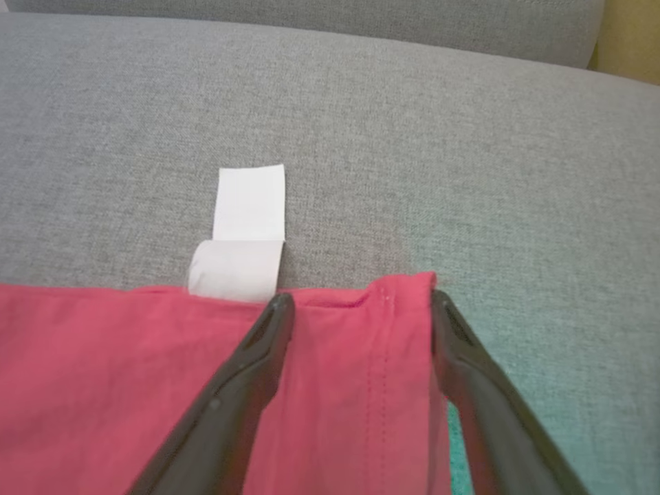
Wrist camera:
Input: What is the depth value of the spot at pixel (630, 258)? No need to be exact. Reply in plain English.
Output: From the lens, the spot at pixel (630, 258) is about 12 centimetres away.
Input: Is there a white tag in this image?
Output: yep
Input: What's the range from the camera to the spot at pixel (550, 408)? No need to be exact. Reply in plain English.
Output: Along the camera's viewing axis, the spot at pixel (550, 408) is 10 centimetres out.
